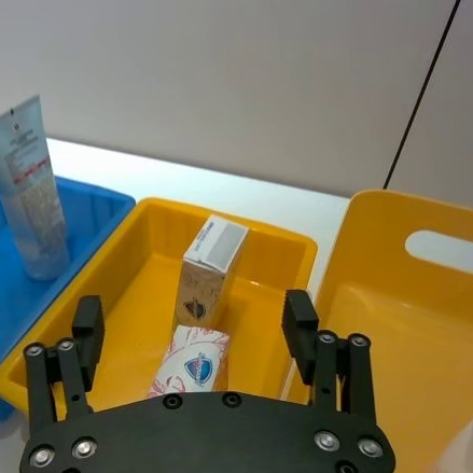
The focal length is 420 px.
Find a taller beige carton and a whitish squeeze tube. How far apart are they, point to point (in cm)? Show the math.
Taller beige carton: pixel (202, 269), depth ~ 32.1 cm
Whitish squeeze tube: pixel (29, 190), depth ~ 35.0 cm
Difference across the image ~ 15.5 cm
Depth difference = 35.0 - 32.1 = 2.9 cm
Distance = sqrt(difference across the image**2 + depth difference**2) = sqrt(15.5**2 + 2.9**2) = 15.8 cm
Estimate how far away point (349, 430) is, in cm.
11.0
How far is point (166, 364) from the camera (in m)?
0.253
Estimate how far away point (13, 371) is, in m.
0.291
